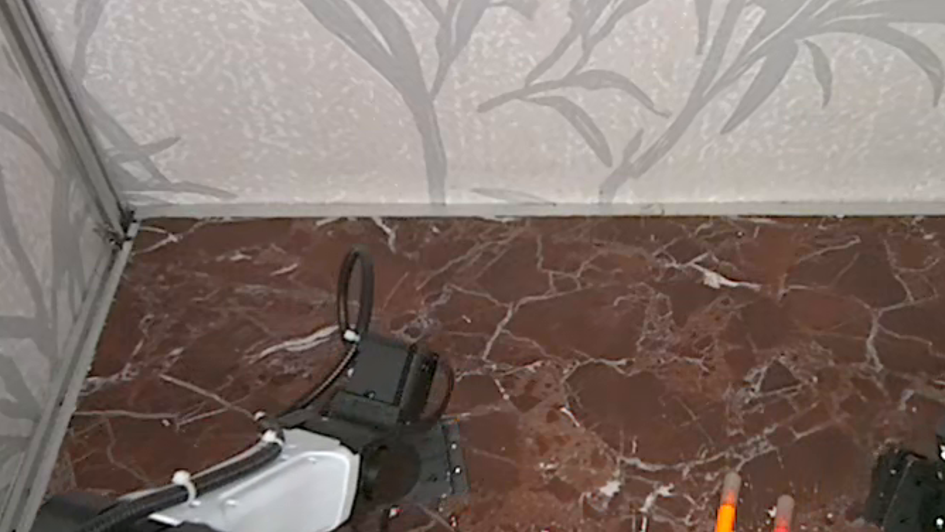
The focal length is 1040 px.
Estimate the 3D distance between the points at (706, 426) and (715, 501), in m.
0.088
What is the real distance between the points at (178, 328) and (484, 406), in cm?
35.3
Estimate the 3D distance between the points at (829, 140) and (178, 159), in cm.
76.1
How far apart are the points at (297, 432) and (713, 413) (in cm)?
50.1
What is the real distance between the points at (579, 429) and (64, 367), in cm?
58.2
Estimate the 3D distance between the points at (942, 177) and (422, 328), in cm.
65.3
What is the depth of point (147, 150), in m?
1.209
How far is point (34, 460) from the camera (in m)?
1.078
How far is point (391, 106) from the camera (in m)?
1.169
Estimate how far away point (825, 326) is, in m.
1.137
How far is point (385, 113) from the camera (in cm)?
117.6
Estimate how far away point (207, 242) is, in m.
1.221
